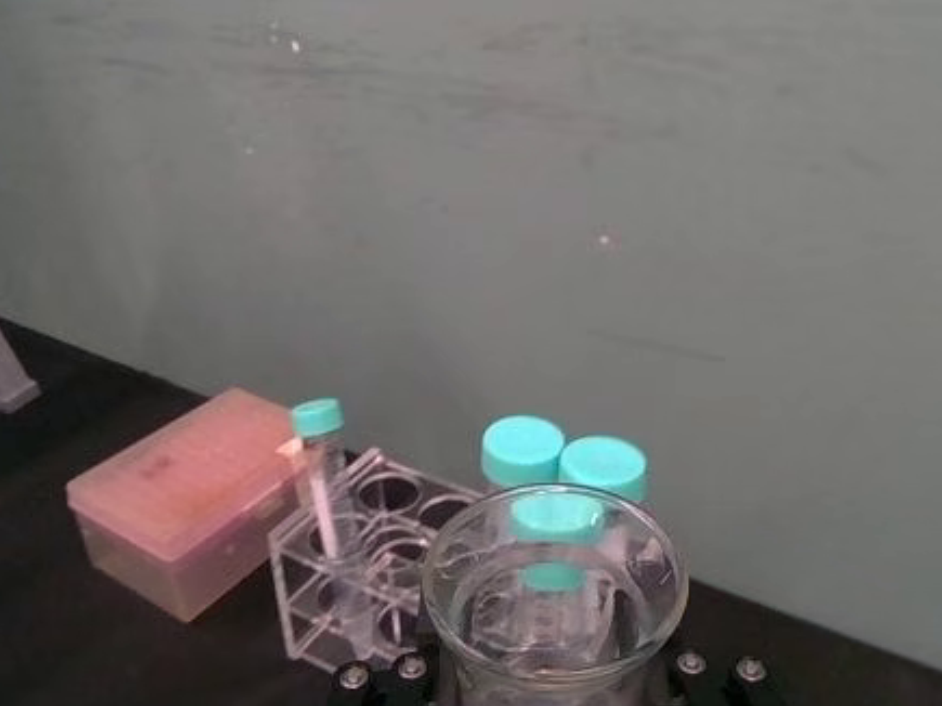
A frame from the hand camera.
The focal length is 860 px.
(1) width of the pink box near (x=176, y=514)? Answer in a sentence.
Solution: It measures about 11.6 centimeters.
(2) Find the depth of the pink box near (x=176, y=514). Answer in a sentence.
Solution: The depth is 42.0 centimeters.
